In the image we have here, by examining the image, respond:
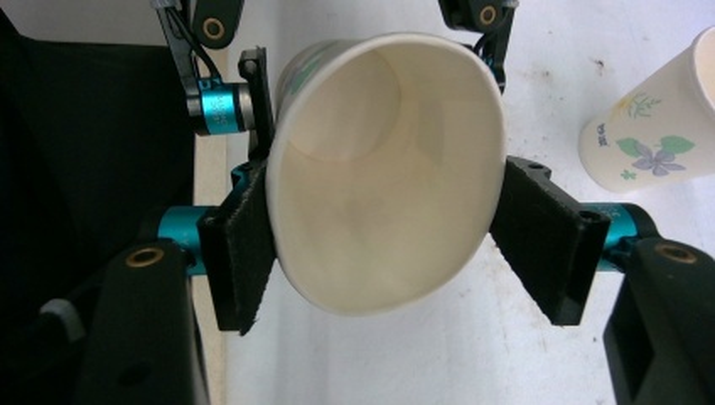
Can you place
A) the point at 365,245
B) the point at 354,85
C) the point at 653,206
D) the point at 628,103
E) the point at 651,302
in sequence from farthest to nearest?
the point at 653,206 → the point at 628,103 → the point at 354,85 → the point at 365,245 → the point at 651,302

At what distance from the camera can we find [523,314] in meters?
0.201

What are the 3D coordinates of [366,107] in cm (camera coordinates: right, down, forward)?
(0.4, -3.5, 13.6)

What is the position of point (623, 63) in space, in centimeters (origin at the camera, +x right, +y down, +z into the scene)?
(19.9, -10.4, 27.2)

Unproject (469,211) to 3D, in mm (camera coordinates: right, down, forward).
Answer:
(32, 3, 103)

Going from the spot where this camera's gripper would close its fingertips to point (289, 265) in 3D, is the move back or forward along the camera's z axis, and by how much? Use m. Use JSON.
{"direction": "back", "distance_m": 0.025}

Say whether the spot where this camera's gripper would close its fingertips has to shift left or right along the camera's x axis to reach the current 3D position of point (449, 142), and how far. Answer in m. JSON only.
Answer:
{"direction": "right", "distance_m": 0.018}

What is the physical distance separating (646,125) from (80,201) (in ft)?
1.200

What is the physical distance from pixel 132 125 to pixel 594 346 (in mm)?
354

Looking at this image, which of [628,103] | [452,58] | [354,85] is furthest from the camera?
[628,103]

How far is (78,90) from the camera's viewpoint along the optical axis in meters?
0.288

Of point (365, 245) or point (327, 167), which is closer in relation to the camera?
point (365, 245)

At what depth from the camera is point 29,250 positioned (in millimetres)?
246

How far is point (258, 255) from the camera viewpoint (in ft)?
0.267

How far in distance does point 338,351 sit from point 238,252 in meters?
0.124

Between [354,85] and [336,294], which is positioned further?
[354,85]

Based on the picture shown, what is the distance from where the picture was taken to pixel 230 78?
0.204 meters

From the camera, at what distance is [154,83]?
1.001ft

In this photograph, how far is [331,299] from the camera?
9.4cm

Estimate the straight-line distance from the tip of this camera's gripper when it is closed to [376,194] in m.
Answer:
0.019

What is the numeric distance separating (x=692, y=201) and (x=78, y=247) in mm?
430

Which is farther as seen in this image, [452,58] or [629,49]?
[629,49]

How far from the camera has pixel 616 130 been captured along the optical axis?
0.210 m

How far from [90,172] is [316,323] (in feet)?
0.720

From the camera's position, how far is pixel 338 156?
0.142 meters

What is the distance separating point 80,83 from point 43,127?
46 millimetres

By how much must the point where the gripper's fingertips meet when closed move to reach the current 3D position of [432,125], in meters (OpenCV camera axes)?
(0.015, -0.031, 0.003)
